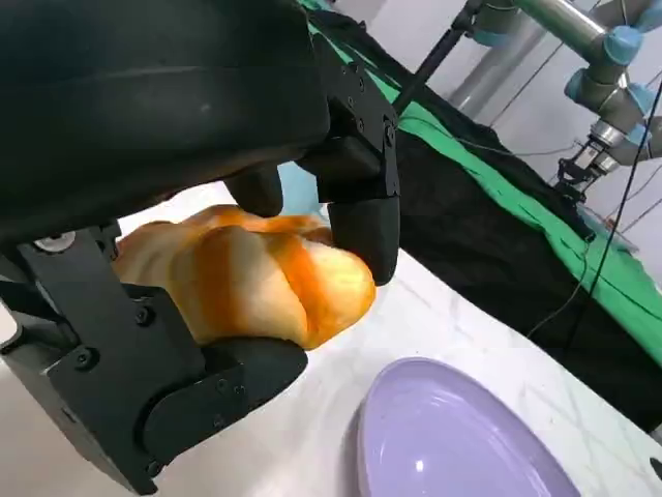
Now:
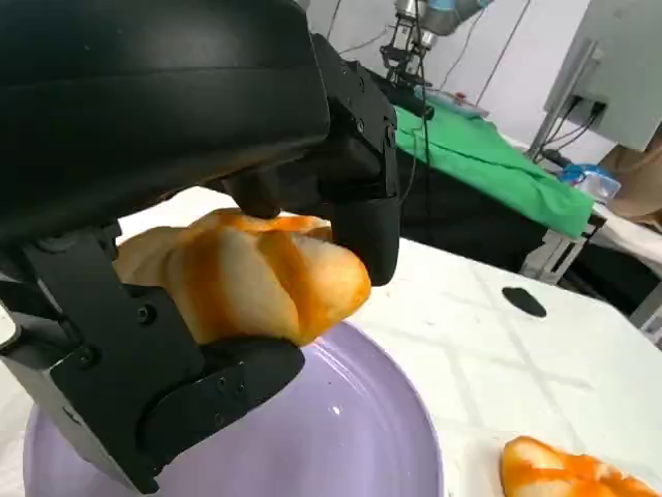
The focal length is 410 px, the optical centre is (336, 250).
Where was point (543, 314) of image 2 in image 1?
out of view
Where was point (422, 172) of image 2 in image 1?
[581, 300]
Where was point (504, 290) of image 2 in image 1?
[651, 460]
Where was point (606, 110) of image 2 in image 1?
out of view
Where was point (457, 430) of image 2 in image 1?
out of view
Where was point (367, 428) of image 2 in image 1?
out of view
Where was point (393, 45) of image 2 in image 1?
[575, 161]
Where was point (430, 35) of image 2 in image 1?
[612, 162]
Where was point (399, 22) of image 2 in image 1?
[590, 143]
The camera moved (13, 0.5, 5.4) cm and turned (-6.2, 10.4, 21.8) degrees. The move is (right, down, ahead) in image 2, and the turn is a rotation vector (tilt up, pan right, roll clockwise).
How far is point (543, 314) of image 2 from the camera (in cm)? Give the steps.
Same point in image 1: out of view, so can't triangulate
Estimated depth ≈ 49.1 cm
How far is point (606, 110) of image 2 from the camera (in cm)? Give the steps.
Same point in image 1: out of view, so can't triangulate
Estimated depth ≈ 107.7 cm
